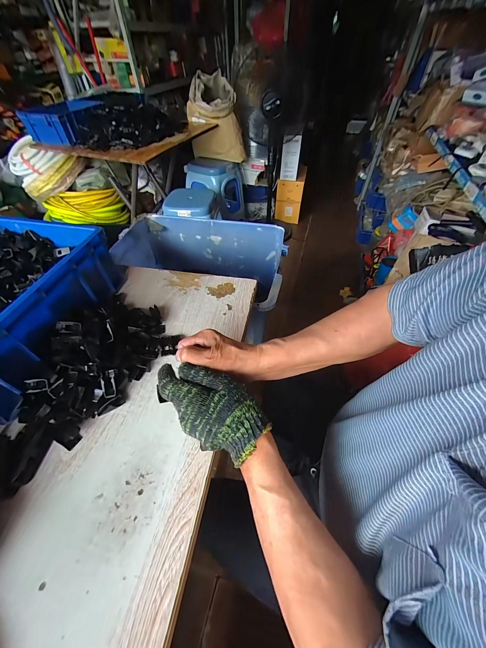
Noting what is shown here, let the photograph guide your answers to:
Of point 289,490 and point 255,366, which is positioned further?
point 255,366

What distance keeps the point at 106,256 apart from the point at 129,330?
0.173m

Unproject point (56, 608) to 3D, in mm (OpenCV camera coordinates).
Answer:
(-186, 283, 246)

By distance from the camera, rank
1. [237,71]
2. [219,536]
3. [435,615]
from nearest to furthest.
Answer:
1. [435,615]
2. [219,536]
3. [237,71]

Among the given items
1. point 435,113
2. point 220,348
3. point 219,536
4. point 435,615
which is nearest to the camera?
point 435,615

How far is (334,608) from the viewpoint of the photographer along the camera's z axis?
0.711ft

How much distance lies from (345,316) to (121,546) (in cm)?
38.5

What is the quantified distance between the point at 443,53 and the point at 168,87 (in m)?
1.874

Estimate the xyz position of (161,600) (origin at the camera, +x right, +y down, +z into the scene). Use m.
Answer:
(-0.081, 0.276, 0.247)

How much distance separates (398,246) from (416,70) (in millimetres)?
1401

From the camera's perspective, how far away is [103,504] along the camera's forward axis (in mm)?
299

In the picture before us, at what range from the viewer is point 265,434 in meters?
0.293

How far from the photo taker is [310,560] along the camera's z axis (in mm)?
237

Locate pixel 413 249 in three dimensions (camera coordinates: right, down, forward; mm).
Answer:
(540, -237, 785)

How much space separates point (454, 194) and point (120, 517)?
1327 mm

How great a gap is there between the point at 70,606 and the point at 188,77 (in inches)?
116.10

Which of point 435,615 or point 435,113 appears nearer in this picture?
point 435,615

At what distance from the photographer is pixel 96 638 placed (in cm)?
23.3

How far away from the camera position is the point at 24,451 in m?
0.328

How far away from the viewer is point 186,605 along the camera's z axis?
75.3 cm

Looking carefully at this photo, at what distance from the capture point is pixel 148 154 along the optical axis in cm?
114.4

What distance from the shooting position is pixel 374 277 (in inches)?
53.89

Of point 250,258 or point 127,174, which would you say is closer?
point 250,258
